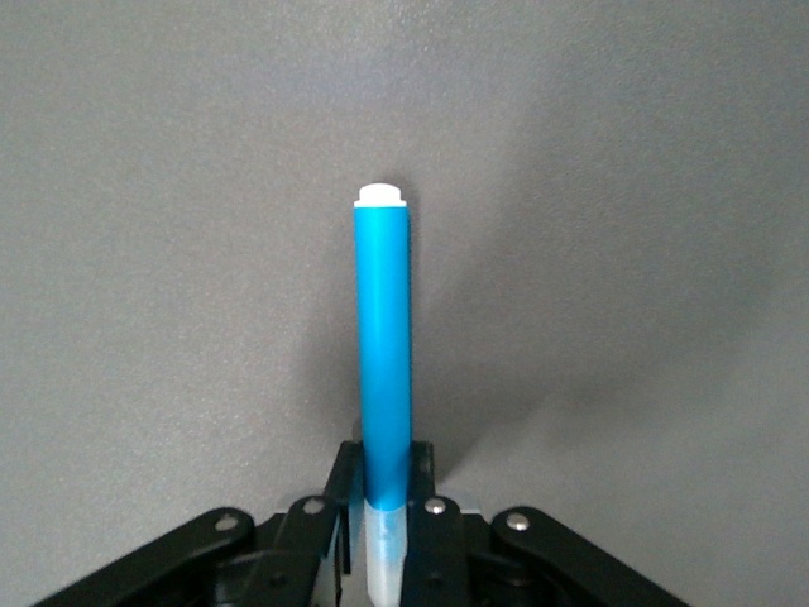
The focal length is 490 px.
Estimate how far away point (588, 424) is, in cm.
15.9
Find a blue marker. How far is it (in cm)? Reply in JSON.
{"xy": [381, 209], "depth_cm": 13.1}
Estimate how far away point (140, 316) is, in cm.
15.5
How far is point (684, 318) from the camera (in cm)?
15.3
